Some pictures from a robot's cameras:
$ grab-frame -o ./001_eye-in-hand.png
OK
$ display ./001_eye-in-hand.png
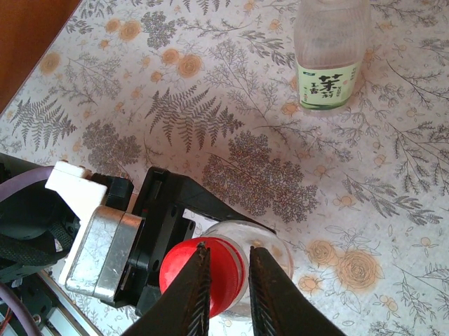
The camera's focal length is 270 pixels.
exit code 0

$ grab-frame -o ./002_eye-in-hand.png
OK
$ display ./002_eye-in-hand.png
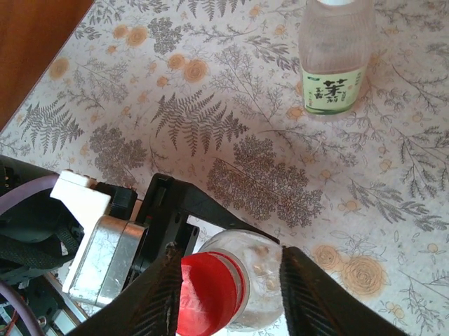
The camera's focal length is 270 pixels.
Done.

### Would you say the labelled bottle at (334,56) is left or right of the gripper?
right

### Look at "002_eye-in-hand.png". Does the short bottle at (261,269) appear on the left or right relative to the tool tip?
right

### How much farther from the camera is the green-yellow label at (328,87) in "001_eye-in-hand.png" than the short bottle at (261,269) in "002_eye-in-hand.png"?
120 mm

